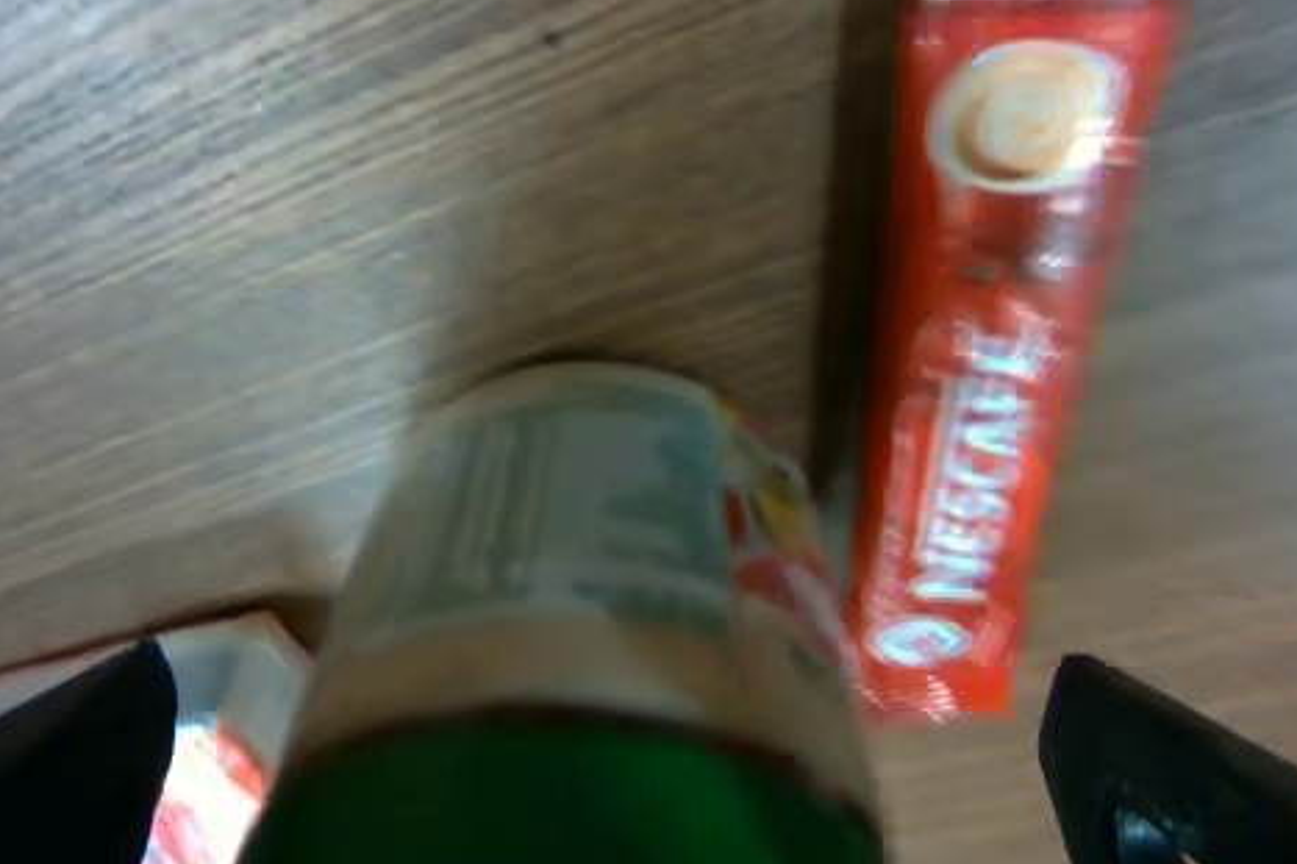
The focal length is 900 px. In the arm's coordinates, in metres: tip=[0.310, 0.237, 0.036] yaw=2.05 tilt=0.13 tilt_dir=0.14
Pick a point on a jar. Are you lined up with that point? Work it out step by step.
Jar: pixel (576, 618)
Where the gripper would land: (622, 427)
Offset right in the image ≈ -0.002 m
Offset up in the image ≈ 0.015 m (as if seen from straight overhead; perspective puts the point's pixel below the landing spot)
Image right, in the arm's axes = (cos(yaw), sin(yaw)) = (cos(2.05), sin(2.05)) = (-0.461, 0.887)
Image up, in the arm's axes = (-sin(yaw), cos(yaw)) = (-0.887, -0.461)
Move = offset right × image right + offset up × image up = -0.002 × (-0.461, 0.887) + 0.015 × (-0.887, -0.461) = (-0.012, -0.009) m
Goal = tip + move = (0.310, 0.237) + (-0.012, -0.009) = (0.298, 0.228) m
Distance to move = √((-0.012)² + (-0.009)²) = 0.015 m
Lined up (within 0.02 m)? 0.015 < 0.02, so yes
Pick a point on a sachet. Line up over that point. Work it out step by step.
Sachet: pixel (1020, 284)
Where the gripper would land: (622, 427)
Offset right in the image ≈ 0.048 m
Offset up in the image ≈ 0.031 m
Image right, in the arm's axes = (cos(yaw), sin(yaw)) = (cos(2.05), sin(2.05)) = (-0.461, 0.887)
Image up, in the arm's axes = (-sin(yaw), cos(yaw)) = (-0.887, -0.461)
Move = offset right × image right + offset up × image up = 0.048 × (-0.461, 0.887) + 0.031 × (-0.887, -0.461) = (-0.050, 0.028) m
Goal = tip + move = (0.310, 0.237) + (-0.050, 0.028) = (0.260, 0.265) m
Distance to move = √((-0.050)² + 0.028²) = 0.057 m
Lined up before moving (within 0.02 m)? 0.057 ≥ 0.02, so no
